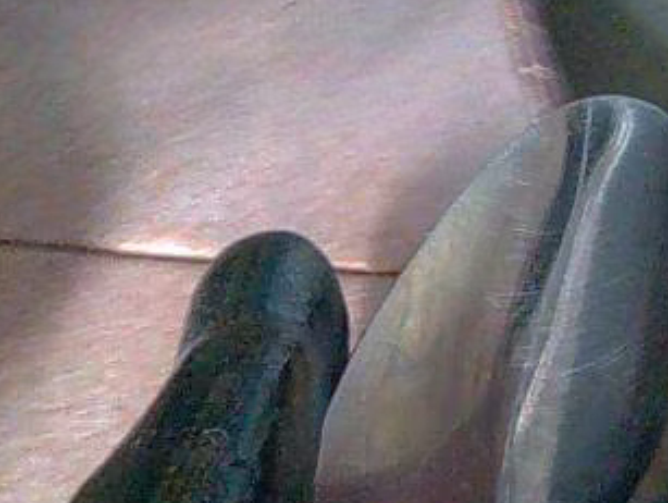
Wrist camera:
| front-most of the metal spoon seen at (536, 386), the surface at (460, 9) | The metal spoon seen at (536, 386). |
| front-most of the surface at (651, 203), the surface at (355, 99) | The surface at (651, 203). |
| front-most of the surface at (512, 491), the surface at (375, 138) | The surface at (512, 491). |
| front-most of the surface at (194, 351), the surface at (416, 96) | The surface at (194, 351). |
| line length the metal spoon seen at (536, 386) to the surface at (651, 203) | 2.3 centimetres. |
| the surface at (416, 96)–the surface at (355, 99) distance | 1.3 centimetres. |
